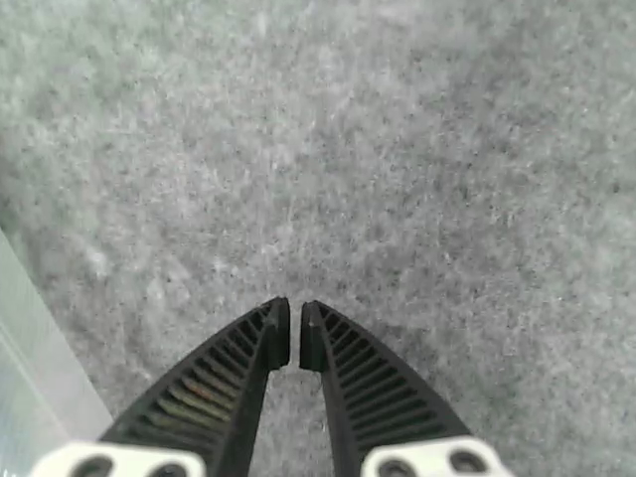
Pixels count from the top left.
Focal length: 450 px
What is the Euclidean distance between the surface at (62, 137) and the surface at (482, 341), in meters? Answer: 0.150 m
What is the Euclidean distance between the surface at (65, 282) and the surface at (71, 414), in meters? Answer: 0.040 m
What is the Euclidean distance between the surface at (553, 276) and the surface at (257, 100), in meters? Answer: 0.113 m
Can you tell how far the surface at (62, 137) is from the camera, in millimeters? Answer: 146 mm
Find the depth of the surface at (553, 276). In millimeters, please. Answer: 146 mm
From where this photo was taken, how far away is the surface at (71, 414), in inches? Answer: 5.3 in
